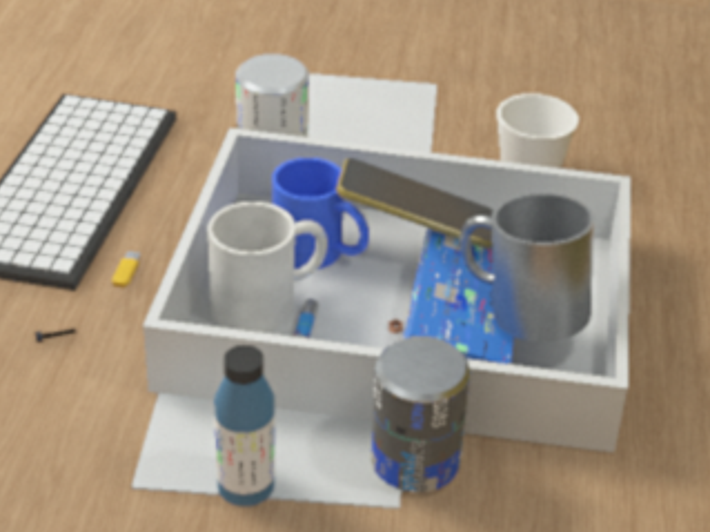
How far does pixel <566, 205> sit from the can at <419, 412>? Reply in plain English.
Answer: distance from the can at <419, 412> to pixel <566, 205> is roughly 0.8 feet
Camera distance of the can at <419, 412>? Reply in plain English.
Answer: In camera coordinates, the can at <419, 412> has a depth of 3.6 feet.
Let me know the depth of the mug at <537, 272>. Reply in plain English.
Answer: From where the picture was taken, the mug at <537, 272> is about 3.9 feet away.
